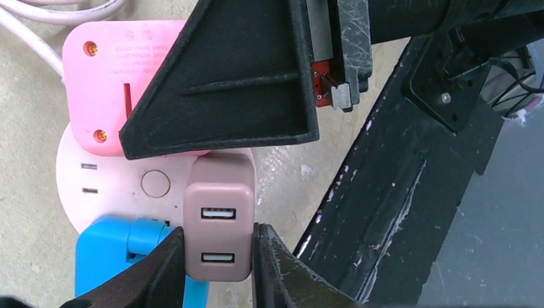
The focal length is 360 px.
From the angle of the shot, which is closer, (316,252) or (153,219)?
(153,219)

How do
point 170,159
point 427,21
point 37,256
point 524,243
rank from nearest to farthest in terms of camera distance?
1. point 427,21
2. point 170,159
3. point 37,256
4. point 524,243

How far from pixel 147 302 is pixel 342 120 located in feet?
0.805

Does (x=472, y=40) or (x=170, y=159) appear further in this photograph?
(x=472, y=40)

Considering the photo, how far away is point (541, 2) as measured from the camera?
0.147 m

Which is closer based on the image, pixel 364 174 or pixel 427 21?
pixel 427 21

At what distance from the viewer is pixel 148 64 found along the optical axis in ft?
0.480

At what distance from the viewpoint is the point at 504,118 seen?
0.366m

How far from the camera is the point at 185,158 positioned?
163mm

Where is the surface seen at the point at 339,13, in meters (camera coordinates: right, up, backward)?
(0.022, 0.047, -0.126)

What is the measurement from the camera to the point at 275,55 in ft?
0.424

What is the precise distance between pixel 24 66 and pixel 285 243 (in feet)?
0.674

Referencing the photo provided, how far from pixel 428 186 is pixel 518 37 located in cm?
13.8

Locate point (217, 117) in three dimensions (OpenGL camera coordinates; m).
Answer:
(-0.021, 0.014, -0.139)

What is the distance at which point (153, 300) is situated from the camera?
77 mm

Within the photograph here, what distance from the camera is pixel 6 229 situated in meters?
0.192

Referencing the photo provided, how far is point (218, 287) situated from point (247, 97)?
0.154 m

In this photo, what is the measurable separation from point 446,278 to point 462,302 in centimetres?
2.7

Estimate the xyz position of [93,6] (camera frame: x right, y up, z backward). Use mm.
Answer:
(-115, 95, -228)

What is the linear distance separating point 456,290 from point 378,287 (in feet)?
0.268

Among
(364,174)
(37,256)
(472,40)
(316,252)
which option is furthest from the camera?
(472,40)

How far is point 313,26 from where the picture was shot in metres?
0.139

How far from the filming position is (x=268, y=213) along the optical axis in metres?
0.260
